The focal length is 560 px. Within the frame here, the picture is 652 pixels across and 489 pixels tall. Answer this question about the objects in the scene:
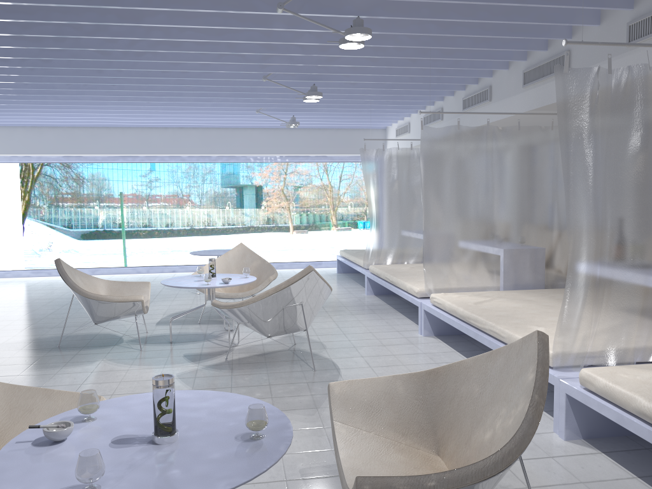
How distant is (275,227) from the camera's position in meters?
11.6

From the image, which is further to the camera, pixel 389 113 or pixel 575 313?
pixel 389 113

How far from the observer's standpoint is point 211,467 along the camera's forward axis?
1464 millimetres

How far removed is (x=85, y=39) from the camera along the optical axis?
178 inches

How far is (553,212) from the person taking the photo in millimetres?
5188

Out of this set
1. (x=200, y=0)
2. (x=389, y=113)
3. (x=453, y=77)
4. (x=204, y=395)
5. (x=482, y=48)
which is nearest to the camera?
(x=204, y=395)

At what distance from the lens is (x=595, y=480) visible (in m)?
2.44

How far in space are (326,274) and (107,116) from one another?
13.4 ft

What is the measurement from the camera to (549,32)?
4.39 meters

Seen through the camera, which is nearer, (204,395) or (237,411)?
(237,411)

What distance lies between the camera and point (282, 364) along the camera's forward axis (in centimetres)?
421

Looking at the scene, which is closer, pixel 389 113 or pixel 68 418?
pixel 68 418

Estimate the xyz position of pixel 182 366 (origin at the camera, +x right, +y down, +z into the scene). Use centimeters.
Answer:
(-107, 91, 420)

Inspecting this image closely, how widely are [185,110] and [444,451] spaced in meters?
6.61

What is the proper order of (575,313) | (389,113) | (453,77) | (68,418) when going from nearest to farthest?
(68,418) → (575,313) → (453,77) → (389,113)

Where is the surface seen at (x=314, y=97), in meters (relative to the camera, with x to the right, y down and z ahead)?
(-0.12, -1.48, 5.68)

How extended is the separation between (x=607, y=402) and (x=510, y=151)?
9.74 ft

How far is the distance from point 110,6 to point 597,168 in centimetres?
302

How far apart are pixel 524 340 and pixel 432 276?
300 centimetres

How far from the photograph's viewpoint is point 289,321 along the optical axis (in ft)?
13.7

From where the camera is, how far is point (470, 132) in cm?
501

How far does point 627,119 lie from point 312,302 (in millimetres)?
2381

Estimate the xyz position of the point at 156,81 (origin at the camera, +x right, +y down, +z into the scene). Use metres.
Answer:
(-1.79, -1.73, 5.96)
